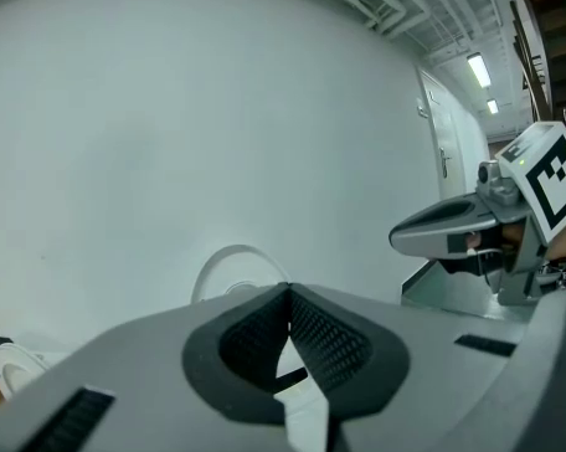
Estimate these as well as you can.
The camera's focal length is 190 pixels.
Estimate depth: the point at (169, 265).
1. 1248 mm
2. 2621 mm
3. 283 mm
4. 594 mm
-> 4
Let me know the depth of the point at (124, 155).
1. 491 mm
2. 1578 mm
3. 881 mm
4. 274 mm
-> 1
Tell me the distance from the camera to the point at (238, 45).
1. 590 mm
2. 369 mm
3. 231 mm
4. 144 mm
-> 1
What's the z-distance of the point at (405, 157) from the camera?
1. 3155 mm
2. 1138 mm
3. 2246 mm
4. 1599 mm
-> 2
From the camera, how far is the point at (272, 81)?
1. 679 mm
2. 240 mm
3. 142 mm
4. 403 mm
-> 1
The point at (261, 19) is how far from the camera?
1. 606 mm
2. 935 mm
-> 1
